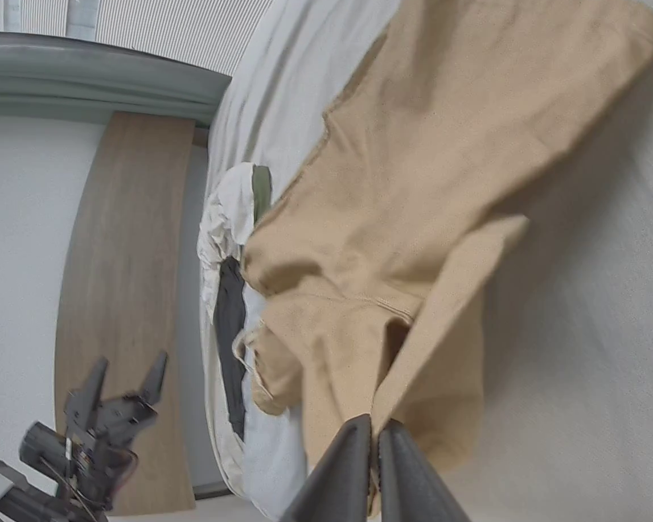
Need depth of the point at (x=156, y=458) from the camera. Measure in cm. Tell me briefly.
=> Roughly 71.1 cm.
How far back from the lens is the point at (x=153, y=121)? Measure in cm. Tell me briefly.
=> It's 118.6 cm away.
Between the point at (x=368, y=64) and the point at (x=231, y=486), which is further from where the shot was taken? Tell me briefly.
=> The point at (x=231, y=486), by depth.
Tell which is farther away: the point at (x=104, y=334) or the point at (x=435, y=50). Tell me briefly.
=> That's the point at (x=104, y=334).
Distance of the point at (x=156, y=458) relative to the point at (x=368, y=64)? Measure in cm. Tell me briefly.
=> Best guess: 104.5 cm.
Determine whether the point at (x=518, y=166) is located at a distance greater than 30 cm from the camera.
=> No
